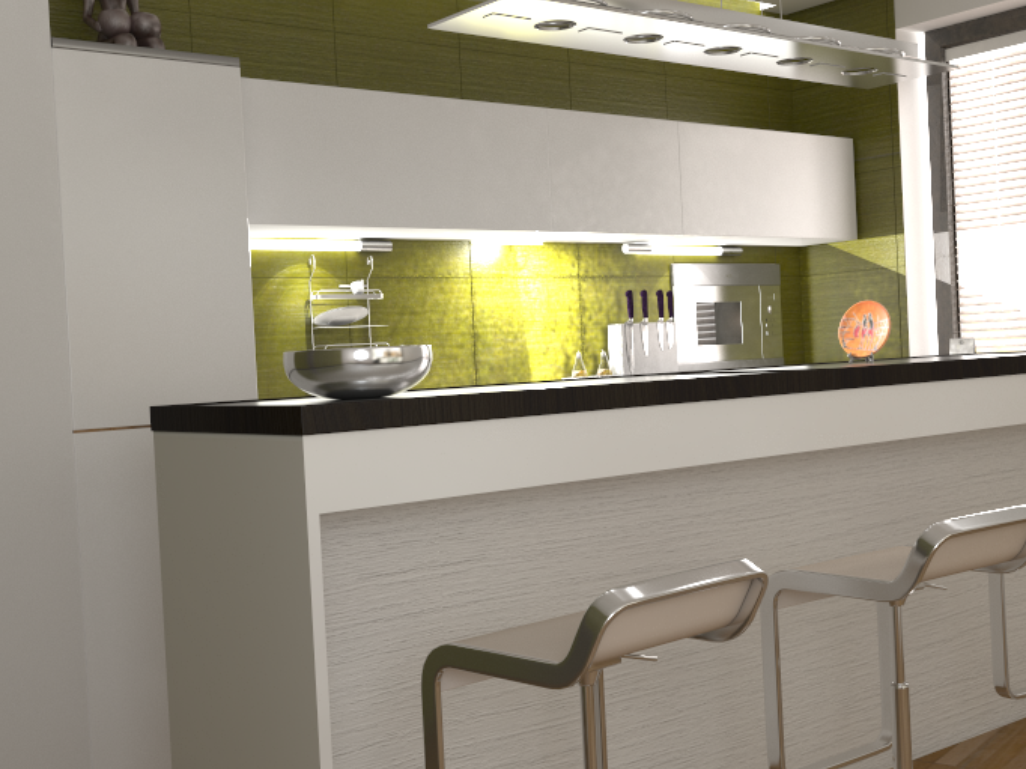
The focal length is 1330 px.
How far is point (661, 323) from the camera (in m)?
5.22
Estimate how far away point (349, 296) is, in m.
4.40
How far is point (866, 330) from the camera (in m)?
4.13
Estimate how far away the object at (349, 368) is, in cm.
282.2
